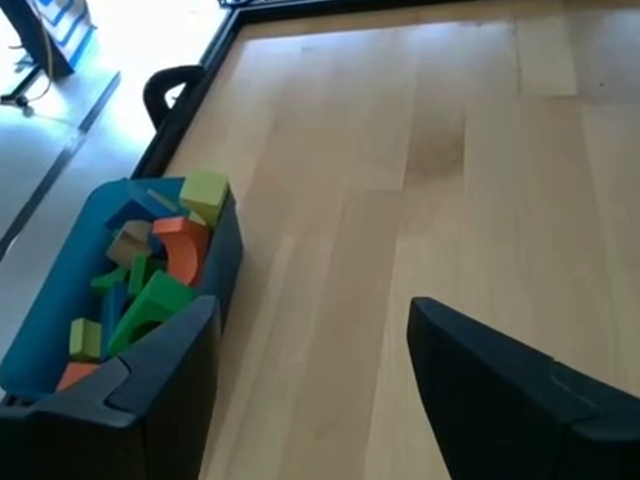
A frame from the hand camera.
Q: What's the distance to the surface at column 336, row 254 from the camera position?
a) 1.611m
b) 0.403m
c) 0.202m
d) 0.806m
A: b
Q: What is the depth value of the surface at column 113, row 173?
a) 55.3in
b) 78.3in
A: b
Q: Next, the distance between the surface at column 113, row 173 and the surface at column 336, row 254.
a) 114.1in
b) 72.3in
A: b
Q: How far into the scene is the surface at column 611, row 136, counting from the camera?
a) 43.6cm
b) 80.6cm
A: a
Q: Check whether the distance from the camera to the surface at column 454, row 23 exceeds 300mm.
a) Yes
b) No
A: a
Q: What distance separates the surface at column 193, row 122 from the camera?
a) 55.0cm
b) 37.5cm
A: a
